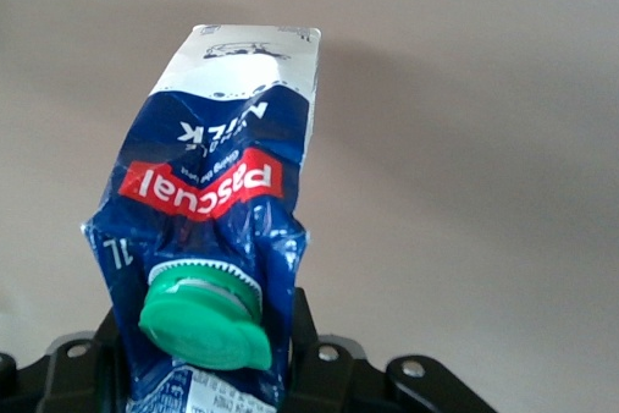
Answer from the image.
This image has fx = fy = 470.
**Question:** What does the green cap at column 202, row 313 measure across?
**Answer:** 3.0 cm

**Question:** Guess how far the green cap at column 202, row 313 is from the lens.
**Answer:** 11.2 cm

